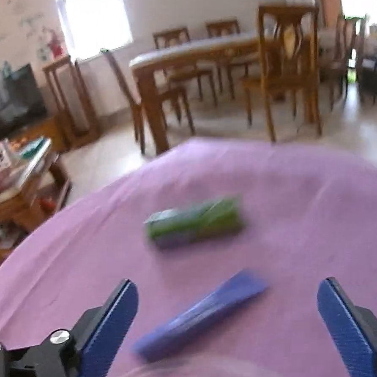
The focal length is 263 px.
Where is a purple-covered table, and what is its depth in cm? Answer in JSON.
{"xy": [371, 238], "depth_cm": 18.9}
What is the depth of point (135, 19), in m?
2.220
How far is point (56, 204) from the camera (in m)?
1.559
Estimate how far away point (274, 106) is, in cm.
227.4
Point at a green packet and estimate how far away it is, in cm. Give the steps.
Pixel: (196, 221)
Edge pixels: (146, 234), (241, 213)
Size in pixels = √((241 - 146)² + (234 - 213)²) = 97 px
True size ≈ 8.3 cm
Distance = focal length · true size / size in pixels = 263 · 8.3 / 97 = 22.5 cm
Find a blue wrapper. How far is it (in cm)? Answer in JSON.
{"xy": [200, 320], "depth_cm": 15.9}
